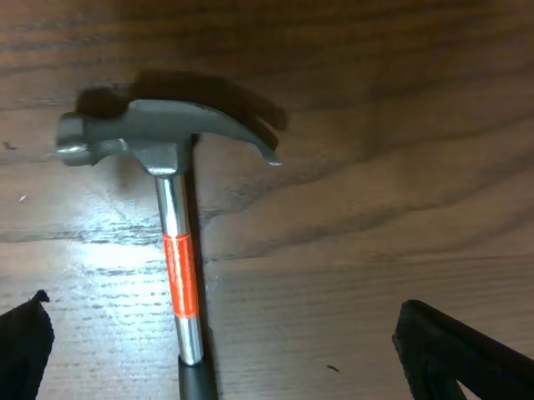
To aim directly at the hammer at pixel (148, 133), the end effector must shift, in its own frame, up.
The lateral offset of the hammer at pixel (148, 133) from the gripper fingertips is 0.02 meters to the left.
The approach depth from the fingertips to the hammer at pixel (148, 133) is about 0.03 meters.
